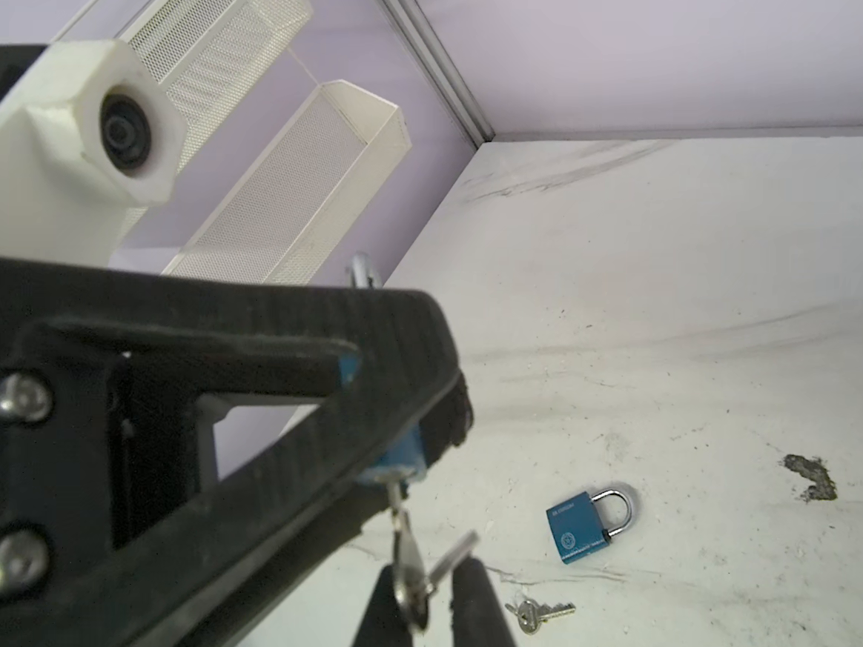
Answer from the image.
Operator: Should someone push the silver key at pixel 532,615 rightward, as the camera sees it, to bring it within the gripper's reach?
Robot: no
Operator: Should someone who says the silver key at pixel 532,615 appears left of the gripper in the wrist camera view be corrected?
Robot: yes
